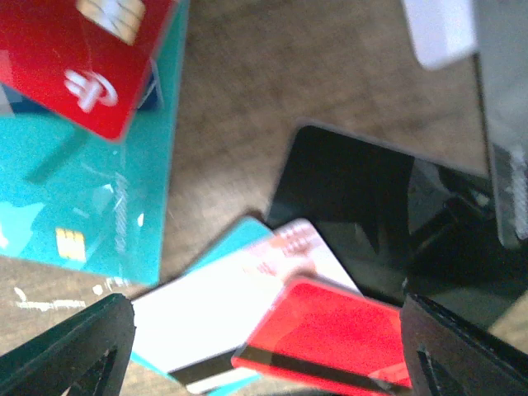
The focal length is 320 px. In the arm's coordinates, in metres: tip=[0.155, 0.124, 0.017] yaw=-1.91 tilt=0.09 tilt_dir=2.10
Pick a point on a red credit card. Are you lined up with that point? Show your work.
Red credit card: pixel (76, 55)
Spot straight below the gripper: (269, 293)
Gap right in the image ≈ -0.041 m
Gap up in the image ≈ 0.070 m
Image right, in the arm's axes = (cos(yaw), sin(yaw)) = (cos(-1.91), sin(-1.91)) = (-0.333, -0.943)
Image up, in the arm's axes = (-sin(yaw), cos(yaw)) = (0.943, -0.333)
Move = gap right · image right + gap up · image up = -0.041 · (-0.333, -0.943) + 0.070 · (0.943, -0.333) = (0.080, 0.015) m
Goal = tip + move = (0.155, 0.124) + (0.080, 0.015) = (0.235, 0.139) m
Length of the move = √(0.080² + 0.015²) = 0.081 m
Lined up (within 0.02 m)? 0.081 ≥ 0.02, so no
